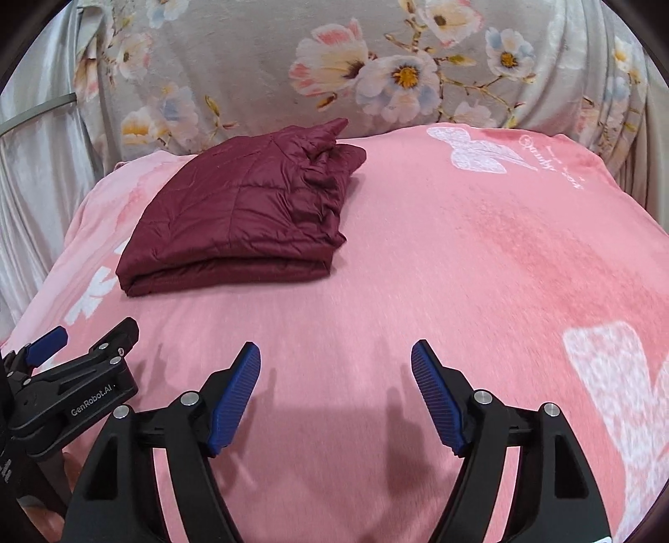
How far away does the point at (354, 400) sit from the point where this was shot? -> 0.136 m
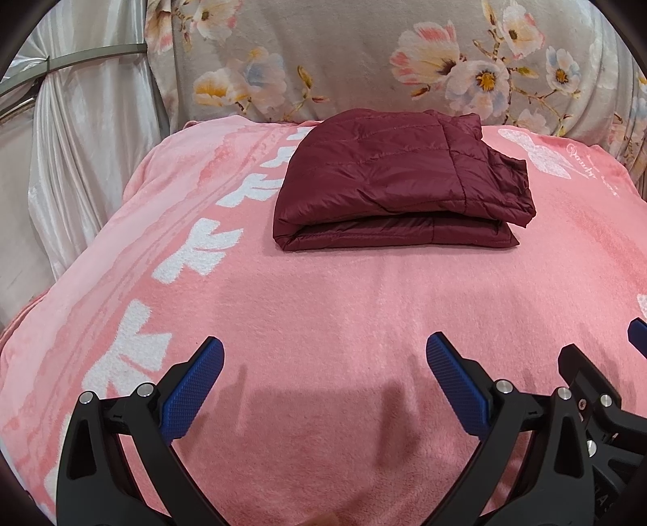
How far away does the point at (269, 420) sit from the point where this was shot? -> 0.118 m
